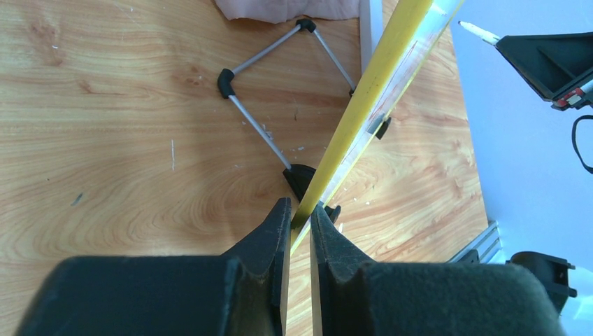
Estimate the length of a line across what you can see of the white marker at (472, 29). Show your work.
Real size ≈ 4.7 cm
Opposite edges: (458, 22), (497, 41)
Size in the image = √((497 − 458)² + (41 − 22)²) = 43 px
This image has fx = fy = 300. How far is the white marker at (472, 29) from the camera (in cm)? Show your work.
Depth = focal length × real size / size in the image = 300 × 4.7 / 43 = 32.8 cm
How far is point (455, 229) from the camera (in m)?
0.571
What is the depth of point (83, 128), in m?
0.183
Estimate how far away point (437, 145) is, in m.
0.564
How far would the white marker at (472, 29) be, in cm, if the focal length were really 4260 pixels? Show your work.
Depth = focal length × real size / size in the image = 4260 × 4.7 / 43 = 465.6 cm
